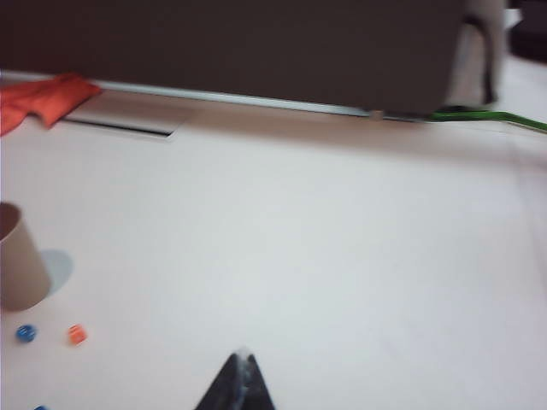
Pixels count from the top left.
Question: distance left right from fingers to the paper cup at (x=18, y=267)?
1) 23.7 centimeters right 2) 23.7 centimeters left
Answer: 2

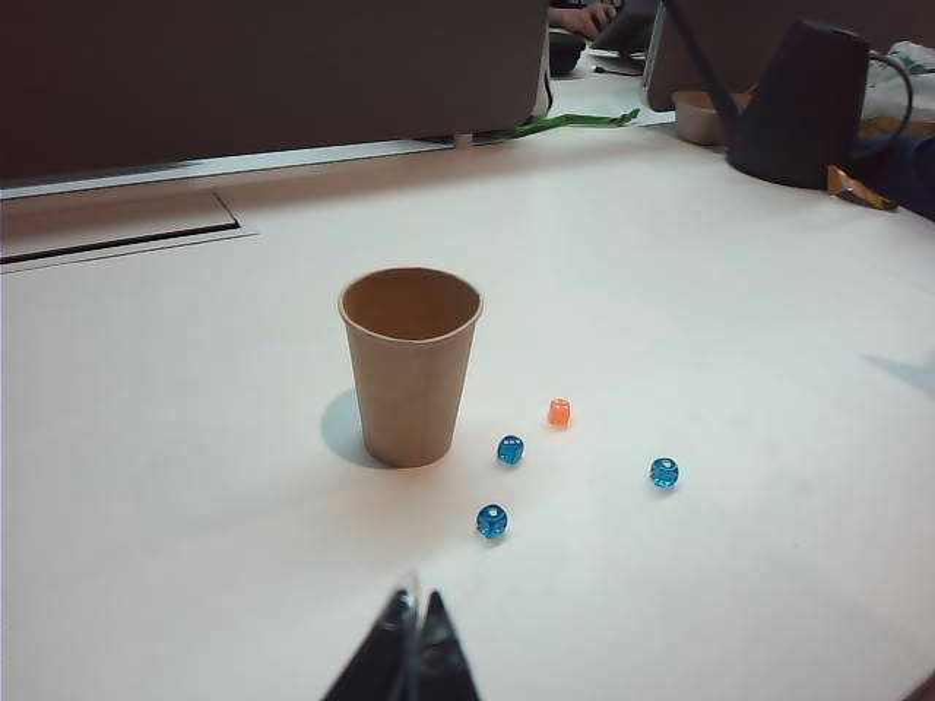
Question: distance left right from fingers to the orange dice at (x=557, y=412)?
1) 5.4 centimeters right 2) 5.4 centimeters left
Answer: 1

